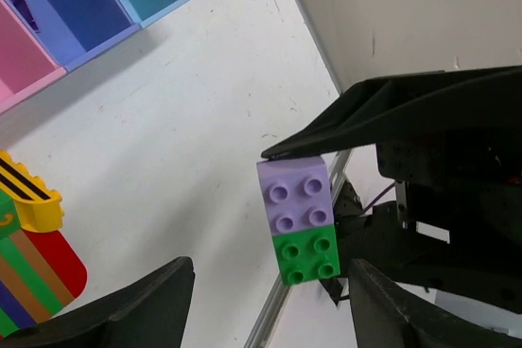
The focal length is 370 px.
Query: In a mirrored copy of this image, which would be further right, the lilac brick at <294, 185> or the yellow lego at <40, 212>?
a: the yellow lego
b: the lilac brick
Result: a
Query: To get the yellow lego at <40, 212> out of the picture by the shortest sideways route, do I slide it right or left?
a: left
b: right
Result: a
Query: Which of the lilac brick at <294, 185> or the green brick at <306, 253> sits with a smaller gap to the image's lower border?
a: the lilac brick
b: the green brick
Result: b
